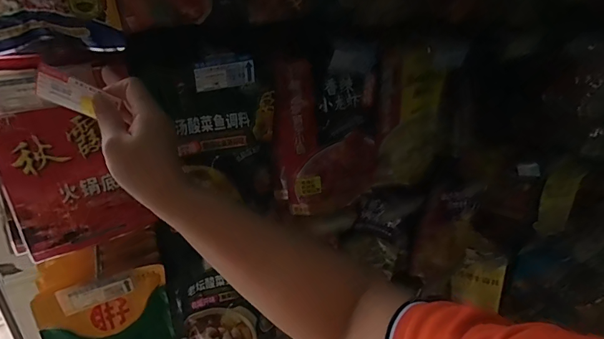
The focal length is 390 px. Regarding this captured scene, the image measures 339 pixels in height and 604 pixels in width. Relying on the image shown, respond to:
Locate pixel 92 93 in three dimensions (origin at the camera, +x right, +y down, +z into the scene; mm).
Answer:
(-205, -74, 379)

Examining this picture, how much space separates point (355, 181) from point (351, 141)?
3.11 inches

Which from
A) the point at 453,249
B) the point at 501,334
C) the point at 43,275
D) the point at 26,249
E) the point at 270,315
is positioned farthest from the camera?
the point at 453,249

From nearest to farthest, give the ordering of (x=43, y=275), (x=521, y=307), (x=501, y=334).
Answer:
(x=501, y=334) → (x=43, y=275) → (x=521, y=307)

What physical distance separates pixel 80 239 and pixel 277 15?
1.395ft

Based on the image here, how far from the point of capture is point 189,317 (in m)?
0.693

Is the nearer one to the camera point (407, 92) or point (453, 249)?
point (407, 92)

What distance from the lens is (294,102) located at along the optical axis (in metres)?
0.609

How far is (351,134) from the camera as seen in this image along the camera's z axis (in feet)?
2.183

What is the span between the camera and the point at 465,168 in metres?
1.006

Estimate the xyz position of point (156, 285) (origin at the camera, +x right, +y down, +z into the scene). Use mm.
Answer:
(-241, 192, 644)

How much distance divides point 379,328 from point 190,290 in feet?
1.403

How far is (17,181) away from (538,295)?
1543mm

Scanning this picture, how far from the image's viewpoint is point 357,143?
0.680 m

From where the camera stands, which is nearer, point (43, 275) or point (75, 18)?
point (75, 18)

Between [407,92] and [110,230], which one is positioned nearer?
[110,230]

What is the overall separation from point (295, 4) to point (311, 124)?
0.186m

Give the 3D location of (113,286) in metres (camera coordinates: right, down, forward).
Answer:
(-0.272, 0.170, 0.561)

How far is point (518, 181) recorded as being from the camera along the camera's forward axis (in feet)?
3.259

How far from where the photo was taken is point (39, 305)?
1.850 feet

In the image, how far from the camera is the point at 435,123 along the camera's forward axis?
79.6 centimetres

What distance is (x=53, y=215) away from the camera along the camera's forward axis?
1.705 feet
